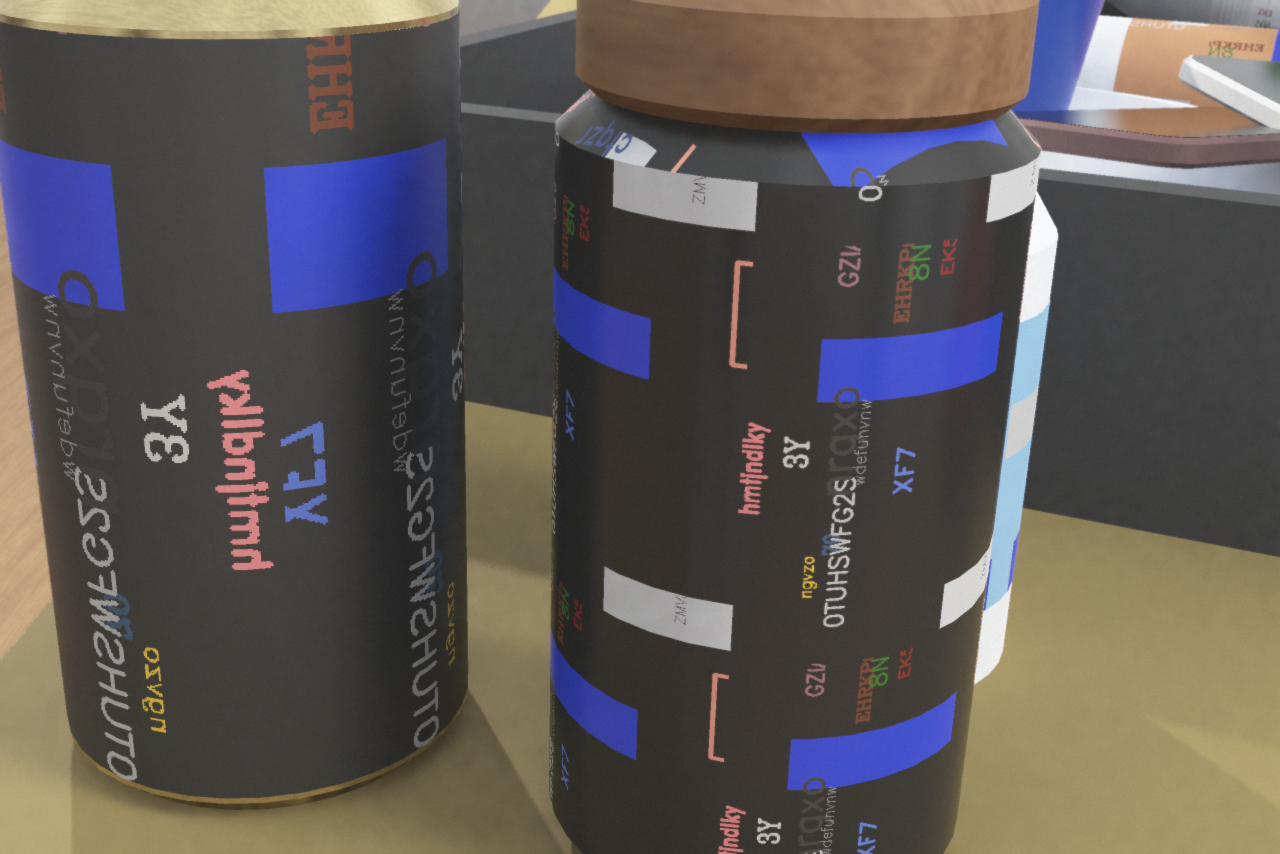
Is the phone seen at <1156, 136> less than 20 cm away from where the picture was taken?
=> No.
Does the gap between the lens and the jar seen at <780, 415> exceed 36 cm?
=> No.
I'd like to know the distance between the phone seen at <1156, 136> and the jar seen at <780, 415>. In cm, please. Just the number.
=> 26.5
For this image, is the camera closer to the spot at <633, 63> or not, when compared with the spot at <992, 633>?
=> Yes.
